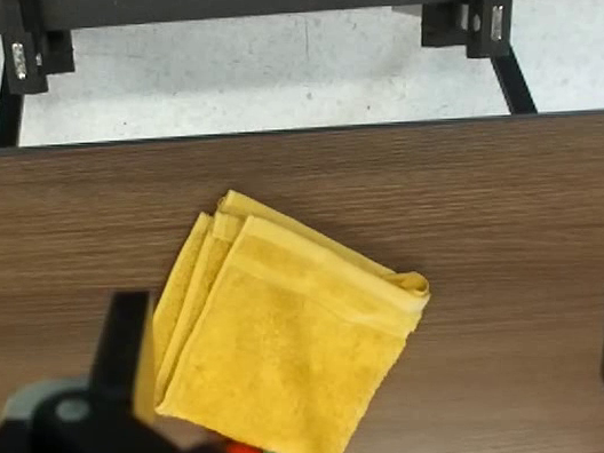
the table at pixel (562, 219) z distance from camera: 24 in
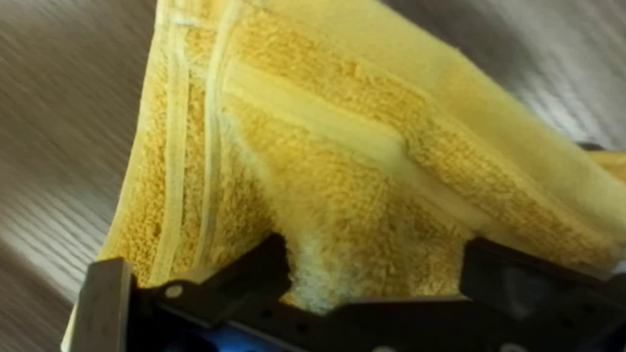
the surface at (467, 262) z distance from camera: 5 in
